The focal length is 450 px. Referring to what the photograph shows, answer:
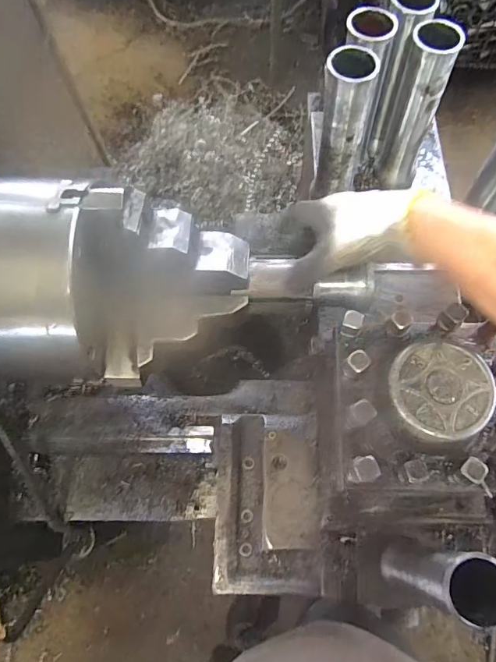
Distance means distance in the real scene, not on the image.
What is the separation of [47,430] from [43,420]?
0.044 ft

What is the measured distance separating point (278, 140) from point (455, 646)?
1566mm

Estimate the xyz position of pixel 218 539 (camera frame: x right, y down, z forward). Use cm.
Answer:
(-3.2, 23.7, 50.8)

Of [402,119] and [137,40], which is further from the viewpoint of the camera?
[137,40]

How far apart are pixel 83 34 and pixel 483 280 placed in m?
2.277

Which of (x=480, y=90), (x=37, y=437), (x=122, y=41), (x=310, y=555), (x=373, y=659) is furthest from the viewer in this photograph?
(x=122, y=41)

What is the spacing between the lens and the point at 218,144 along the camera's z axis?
114.7 cm

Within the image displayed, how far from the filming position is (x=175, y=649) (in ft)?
3.940

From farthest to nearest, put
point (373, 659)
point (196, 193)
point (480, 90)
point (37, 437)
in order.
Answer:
point (480, 90), point (196, 193), point (37, 437), point (373, 659)

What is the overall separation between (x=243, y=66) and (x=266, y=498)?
6.454ft

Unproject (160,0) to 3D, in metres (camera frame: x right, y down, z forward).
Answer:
(-0.380, -1.462, 2.099)

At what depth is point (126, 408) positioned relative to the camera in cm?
59.7

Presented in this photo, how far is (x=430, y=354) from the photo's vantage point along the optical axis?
353 mm

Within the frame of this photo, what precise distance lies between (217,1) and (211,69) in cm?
38.3

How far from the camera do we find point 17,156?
0.679 m

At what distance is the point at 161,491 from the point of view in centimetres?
62.5

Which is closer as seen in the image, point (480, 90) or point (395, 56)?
point (395, 56)

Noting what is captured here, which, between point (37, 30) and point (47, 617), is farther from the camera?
point (47, 617)

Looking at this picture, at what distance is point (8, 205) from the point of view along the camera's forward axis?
0.408 m

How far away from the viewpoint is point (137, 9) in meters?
2.100

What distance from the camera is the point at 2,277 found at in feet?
1.316

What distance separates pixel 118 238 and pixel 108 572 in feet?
3.879

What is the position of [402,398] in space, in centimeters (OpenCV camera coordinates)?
(12.0, 5.2, 33.9)
